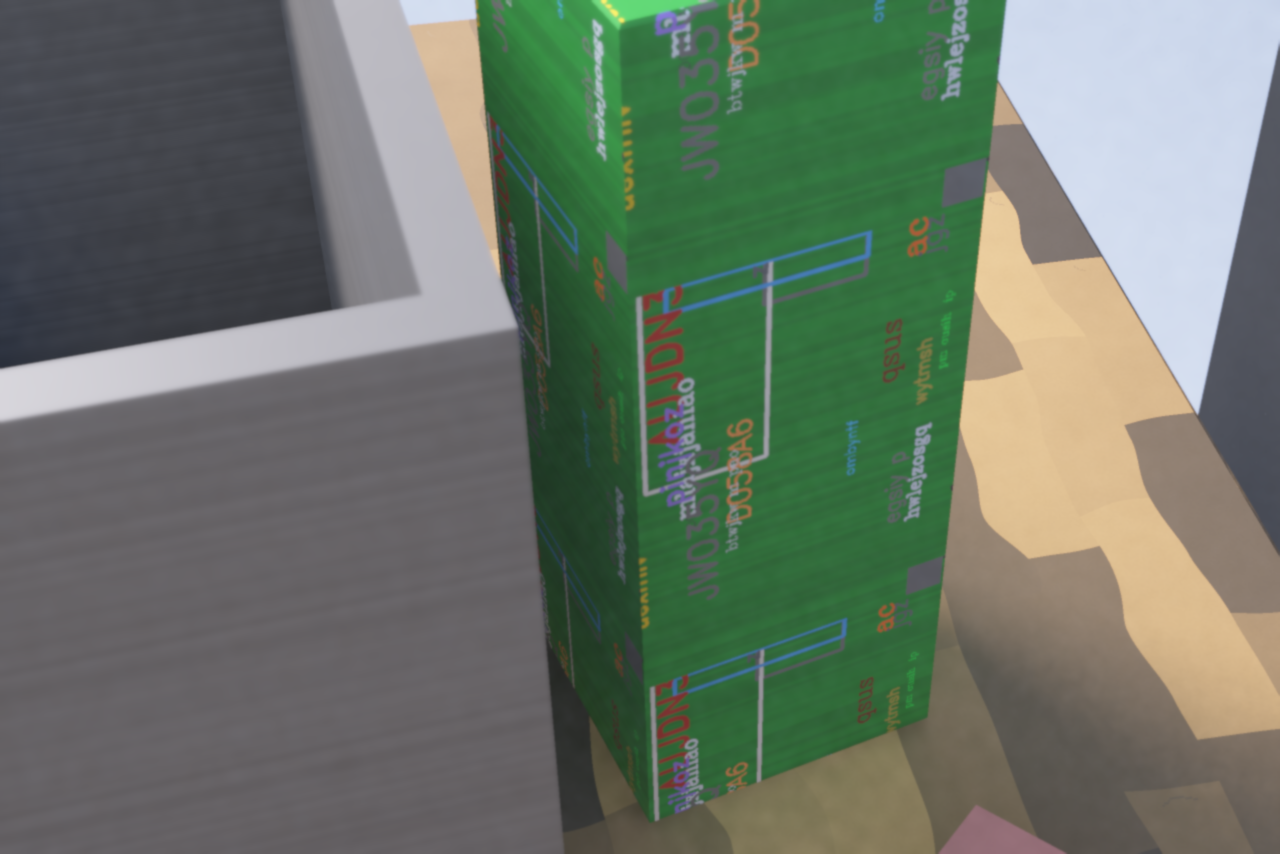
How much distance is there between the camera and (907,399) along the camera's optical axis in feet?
1.23

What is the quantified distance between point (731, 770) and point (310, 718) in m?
0.20

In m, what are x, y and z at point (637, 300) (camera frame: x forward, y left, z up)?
(0.329, 0.000, 0.023)

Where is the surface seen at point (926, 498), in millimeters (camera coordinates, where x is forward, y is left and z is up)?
(396, -61, -15)

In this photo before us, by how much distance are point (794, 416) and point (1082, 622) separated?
0.14 m

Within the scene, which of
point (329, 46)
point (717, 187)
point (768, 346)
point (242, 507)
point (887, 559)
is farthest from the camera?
point (887, 559)

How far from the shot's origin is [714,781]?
1.396ft

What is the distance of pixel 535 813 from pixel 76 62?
0.978 ft

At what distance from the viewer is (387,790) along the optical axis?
9.86 inches

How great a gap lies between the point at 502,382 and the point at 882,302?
0.518 ft

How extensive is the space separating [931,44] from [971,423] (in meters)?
0.22

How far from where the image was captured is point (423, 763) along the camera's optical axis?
249mm

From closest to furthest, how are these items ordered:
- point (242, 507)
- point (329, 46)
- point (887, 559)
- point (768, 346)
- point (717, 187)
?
1. point (242, 507)
2. point (329, 46)
3. point (717, 187)
4. point (768, 346)
5. point (887, 559)

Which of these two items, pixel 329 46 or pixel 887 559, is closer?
pixel 329 46

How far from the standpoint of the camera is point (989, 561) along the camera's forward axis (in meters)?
0.49

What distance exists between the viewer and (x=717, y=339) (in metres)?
0.34

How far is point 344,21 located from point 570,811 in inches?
8.78

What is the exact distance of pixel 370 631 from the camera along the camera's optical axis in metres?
0.23

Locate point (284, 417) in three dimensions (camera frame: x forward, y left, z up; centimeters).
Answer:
(20.6, 4.0, 0.1)

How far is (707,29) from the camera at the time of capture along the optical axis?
0.30 meters

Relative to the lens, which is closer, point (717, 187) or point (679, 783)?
point (717, 187)

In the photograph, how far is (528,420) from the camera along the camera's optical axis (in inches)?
16.60

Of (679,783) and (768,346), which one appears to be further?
(679,783)
